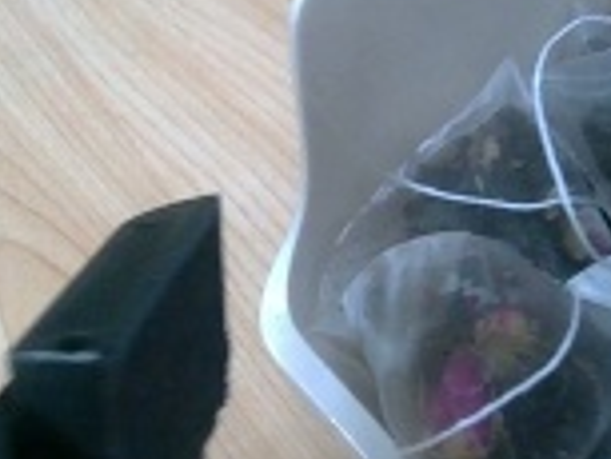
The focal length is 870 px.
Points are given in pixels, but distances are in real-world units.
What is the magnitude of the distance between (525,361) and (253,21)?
7.76 inches

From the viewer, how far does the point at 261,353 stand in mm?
210

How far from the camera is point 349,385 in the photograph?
141 mm

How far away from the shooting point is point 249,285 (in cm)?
22.3

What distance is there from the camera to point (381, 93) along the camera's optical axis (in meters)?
0.139

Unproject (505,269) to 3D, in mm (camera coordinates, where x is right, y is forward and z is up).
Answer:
(28, 120, -6)

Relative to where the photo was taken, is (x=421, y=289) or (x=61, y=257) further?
(x=61, y=257)

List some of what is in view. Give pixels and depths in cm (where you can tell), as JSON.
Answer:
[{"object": "mesh tea bags", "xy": [485, 361]}, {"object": "white plastic tray", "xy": [445, 1], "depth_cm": 13.5}]

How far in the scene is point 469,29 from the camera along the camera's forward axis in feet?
0.466

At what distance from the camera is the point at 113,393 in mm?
71

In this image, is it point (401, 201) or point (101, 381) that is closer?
point (101, 381)

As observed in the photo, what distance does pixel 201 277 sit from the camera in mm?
92

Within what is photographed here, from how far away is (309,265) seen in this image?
0.154 m

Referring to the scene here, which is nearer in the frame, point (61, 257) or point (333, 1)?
point (333, 1)

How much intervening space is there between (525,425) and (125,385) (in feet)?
0.203

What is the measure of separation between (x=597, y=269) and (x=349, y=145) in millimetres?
44

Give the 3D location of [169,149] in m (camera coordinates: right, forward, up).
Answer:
(-0.038, 0.253, 0.023)

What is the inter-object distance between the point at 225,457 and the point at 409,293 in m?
0.088
